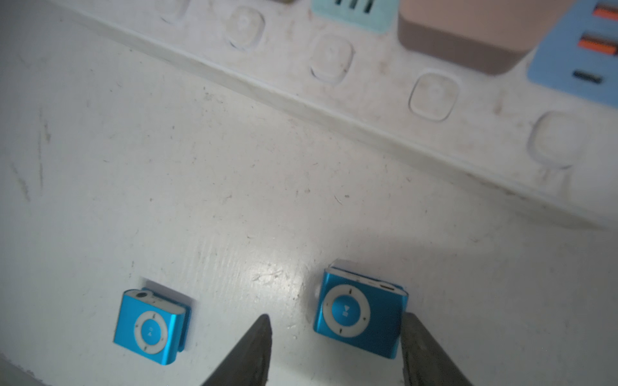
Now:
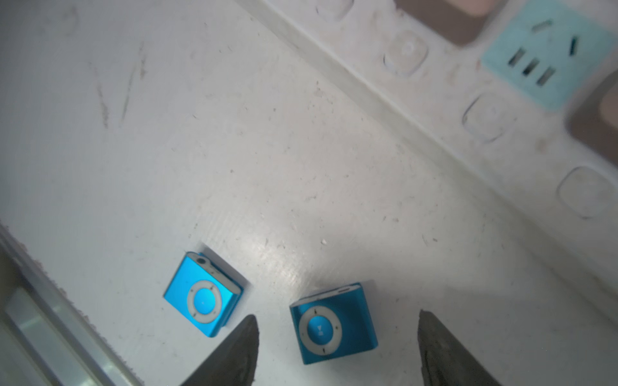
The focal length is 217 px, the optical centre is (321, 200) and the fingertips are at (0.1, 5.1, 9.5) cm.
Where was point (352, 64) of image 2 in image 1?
[203, 56]
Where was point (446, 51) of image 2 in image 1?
[280, 13]
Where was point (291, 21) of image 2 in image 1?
[146, 38]
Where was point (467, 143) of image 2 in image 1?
[319, 90]
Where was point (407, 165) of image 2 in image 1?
[303, 135]
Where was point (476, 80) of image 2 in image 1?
[312, 29]
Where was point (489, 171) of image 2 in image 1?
[345, 109]
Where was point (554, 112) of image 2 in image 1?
[385, 33]
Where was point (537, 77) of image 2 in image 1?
[364, 5]
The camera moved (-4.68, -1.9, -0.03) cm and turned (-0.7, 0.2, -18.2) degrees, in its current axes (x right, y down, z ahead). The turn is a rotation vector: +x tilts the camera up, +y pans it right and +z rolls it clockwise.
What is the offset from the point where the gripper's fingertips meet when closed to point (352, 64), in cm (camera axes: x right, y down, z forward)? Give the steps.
In image 1: (203, 56)
Lens distortion: small
Without the rotation = (203, 56) rotated by (0.7, -0.2, 18.2) degrees = (253, 22)
Shift in x = 253 - 352 = -99 px
Pixels from centre = 253 - 321 = -68 px
Depth = (focal length * move right - pixels from centre * move ahead) / shift = (217 * (-4.68) - (-68) * (-0.03)) / (-99) = (-1015.56 - 2.04) / (-99) = -1017.6 / (-99) = 10.3 cm
Right of the camera ~ 1.5 cm
Down from the camera ~ -6.0 cm
Offset = (right, down, depth) - fingertips = (1.5, -6.0, 10.3) - (0.1, 5.1, 9.5) = (1.4, -11.1, 0.8) cm
Between the fingers? no
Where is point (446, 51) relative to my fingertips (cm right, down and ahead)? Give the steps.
In image 1: (280, 13)
Lens distortion: small
Without the rotation = (280, 13) rotated by (0.7, -0.2, 18.2) degrees = (340, 5)
Shift in x = 340 - 446 = -106 px
Pixels from centre = 340 - 321 = 19 px
Depth = (focal length * move right - pixels from centre * move ahead) / shift = (217 * (-4.68) - 19 * (-0.03)) / (-106) = (-1015.56 - (-0.57)) / (-106) = -1014.99 / (-106) = 9.6 cm
Right of the camera ~ 5.5 cm
Down from the camera ~ -6.2 cm
Offset = (right, down, depth) - fingertips = (5.5, -6.2, 9.6) - (0.1, 5.1, 9.5) = (5.4, -11.3, 0.1) cm
Between the fingers? no
